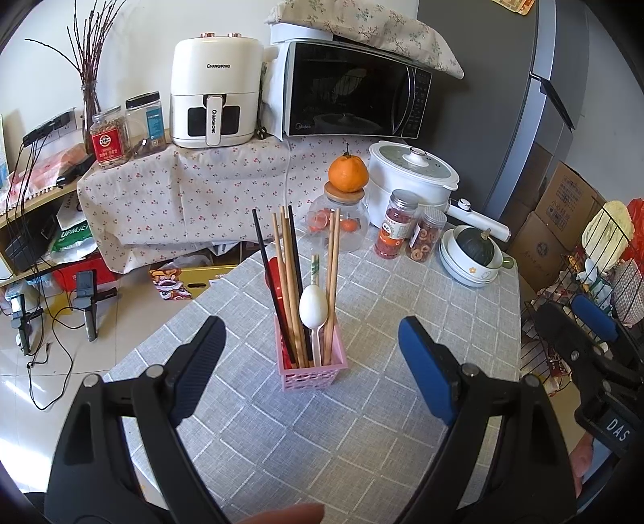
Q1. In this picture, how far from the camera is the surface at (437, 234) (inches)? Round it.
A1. Roughly 19 in.

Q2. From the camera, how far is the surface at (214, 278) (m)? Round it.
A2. Roughly 0.65 m.

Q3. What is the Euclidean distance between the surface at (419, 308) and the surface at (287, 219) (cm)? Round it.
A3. Roughly 33 cm.

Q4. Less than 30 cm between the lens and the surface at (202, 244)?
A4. No.

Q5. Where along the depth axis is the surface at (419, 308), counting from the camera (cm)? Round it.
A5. Roughly 44 cm.

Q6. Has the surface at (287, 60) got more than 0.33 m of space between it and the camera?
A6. Yes.

